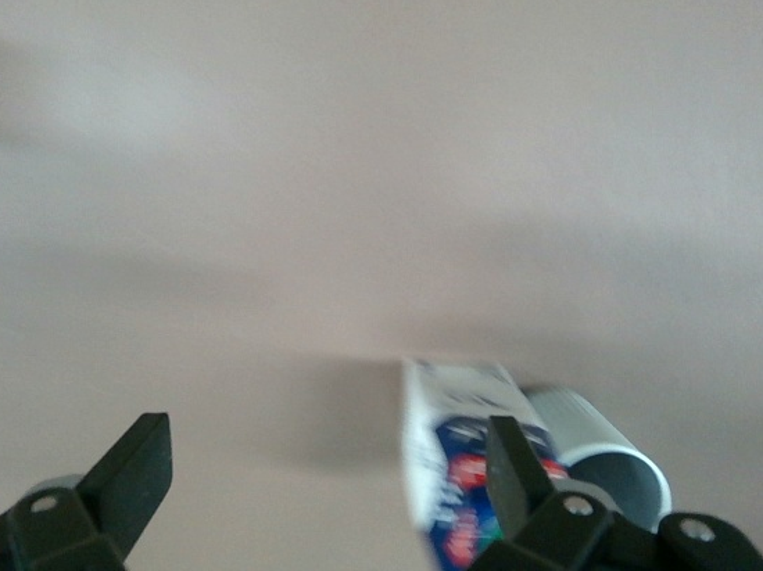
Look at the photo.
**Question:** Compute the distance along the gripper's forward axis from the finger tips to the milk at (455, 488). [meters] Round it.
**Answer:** 0.11 meters

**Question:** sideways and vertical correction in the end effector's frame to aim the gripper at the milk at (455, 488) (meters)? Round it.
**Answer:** right: 0.06 meters; down: 0.07 meters

